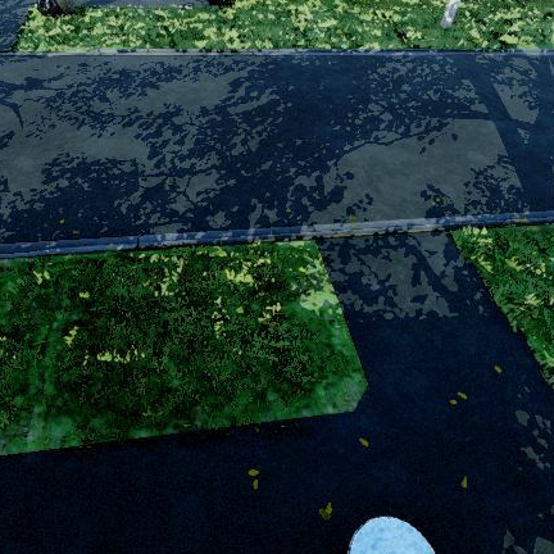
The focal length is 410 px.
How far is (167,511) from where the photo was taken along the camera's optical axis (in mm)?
3941

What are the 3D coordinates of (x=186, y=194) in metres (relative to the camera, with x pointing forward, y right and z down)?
(6.90, -1.57, -1.44)

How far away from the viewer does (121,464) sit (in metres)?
4.12

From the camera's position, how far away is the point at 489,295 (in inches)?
240

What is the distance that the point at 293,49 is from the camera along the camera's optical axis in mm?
11023

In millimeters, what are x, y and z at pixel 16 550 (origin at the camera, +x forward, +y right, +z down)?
(3606, -2286, 2376)

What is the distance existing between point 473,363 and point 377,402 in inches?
55.6

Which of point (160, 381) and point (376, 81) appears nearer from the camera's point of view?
point (160, 381)

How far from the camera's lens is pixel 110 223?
6.30 meters

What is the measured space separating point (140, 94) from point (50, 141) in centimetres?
243

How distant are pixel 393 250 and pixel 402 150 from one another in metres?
2.92

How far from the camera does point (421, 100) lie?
982 cm

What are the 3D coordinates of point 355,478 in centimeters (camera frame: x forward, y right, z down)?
(433, 77, 200)

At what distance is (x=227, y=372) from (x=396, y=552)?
237cm

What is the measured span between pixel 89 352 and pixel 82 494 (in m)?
1.52

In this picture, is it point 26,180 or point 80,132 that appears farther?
point 80,132

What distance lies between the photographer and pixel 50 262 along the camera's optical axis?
5680mm

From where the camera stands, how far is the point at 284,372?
4.96 metres

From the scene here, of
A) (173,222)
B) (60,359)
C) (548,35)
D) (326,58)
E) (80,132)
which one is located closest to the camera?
(60,359)

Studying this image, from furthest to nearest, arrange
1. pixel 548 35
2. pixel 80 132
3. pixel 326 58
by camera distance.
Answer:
pixel 548 35
pixel 326 58
pixel 80 132

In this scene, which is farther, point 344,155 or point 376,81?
point 376,81

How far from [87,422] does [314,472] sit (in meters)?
2.41

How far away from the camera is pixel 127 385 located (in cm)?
464
